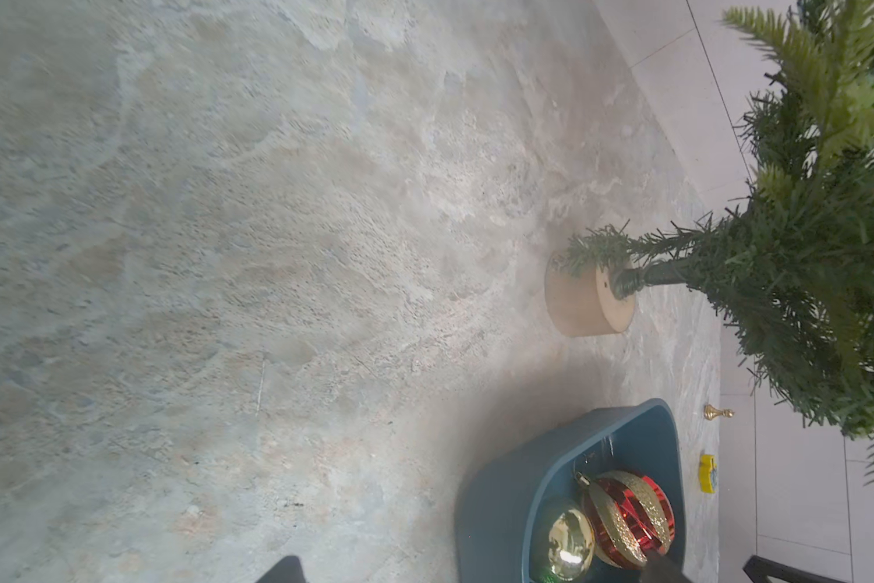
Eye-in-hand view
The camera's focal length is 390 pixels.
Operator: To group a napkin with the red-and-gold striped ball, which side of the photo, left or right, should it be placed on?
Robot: Right
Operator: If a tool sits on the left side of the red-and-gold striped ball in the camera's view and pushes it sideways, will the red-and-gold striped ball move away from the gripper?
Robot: Yes
